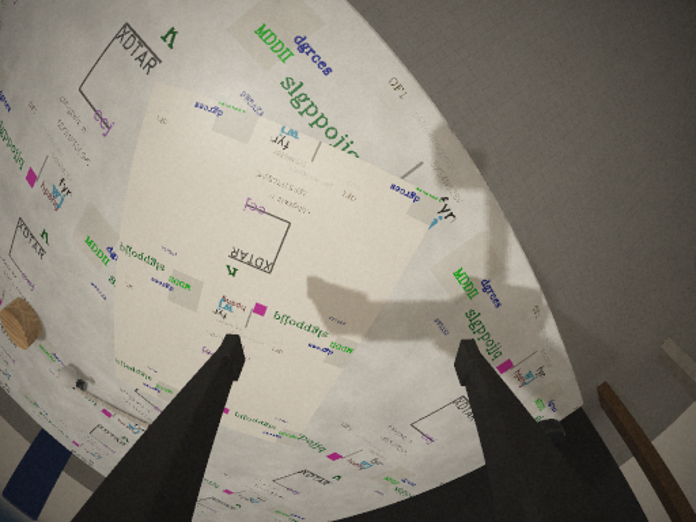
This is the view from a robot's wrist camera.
What is the lateral distance, with direction, from the gripper tips to the bulb at (71, 378) in cm? Format: JSON Use signs: + is right.
=> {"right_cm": -31.8}
What's the hand-relative offset to the pencil at (113, 408) in cm? Format: JSON Count right and up and forward as positive.
=> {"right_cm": -28.7, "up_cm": -18.7, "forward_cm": 6.3}
Lateral shift needed to align the end effector with the cylinder at (21, 322) in cm? Format: JSON Positive means right.
=> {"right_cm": -35.5}
